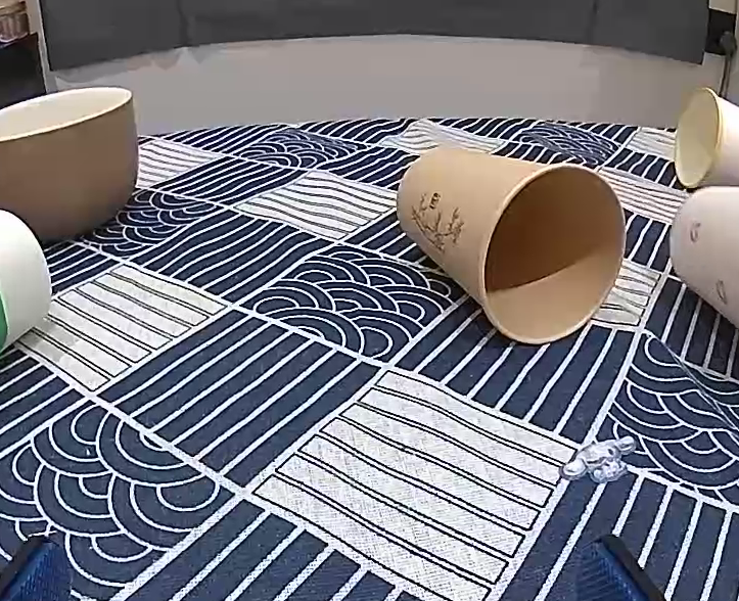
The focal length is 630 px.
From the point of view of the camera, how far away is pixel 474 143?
463 mm

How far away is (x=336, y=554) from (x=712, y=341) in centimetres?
18.8

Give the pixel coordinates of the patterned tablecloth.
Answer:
(218, 498)

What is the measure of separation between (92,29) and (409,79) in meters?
0.521

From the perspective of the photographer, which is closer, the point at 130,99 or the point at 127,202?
the point at 130,99

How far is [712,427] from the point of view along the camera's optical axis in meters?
0.197

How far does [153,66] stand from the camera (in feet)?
3.043

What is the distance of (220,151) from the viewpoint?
1.446 ft

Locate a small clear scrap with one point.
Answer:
(597, 459)

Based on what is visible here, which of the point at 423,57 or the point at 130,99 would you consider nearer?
the point at 130,99

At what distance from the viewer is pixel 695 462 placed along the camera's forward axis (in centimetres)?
18.3

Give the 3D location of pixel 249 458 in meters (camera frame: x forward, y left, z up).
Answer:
(0.183, 0.036, -0.047)

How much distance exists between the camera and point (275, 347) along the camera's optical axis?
233 millimetres

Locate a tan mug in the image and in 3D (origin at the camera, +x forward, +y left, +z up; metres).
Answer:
[55, 159], at (0.282, 0.154, 0.074)

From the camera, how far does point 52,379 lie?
21.2cm

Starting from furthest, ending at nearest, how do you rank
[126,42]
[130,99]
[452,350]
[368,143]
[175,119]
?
[175,119]
[126,42]
[368,143]
[130,99]
[452,350]

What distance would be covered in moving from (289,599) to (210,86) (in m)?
0.947

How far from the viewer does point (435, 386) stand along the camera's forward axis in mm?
214

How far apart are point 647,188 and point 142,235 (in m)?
0.323

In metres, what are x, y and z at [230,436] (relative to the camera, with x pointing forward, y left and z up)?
(0.191, 0.043, -0.043)
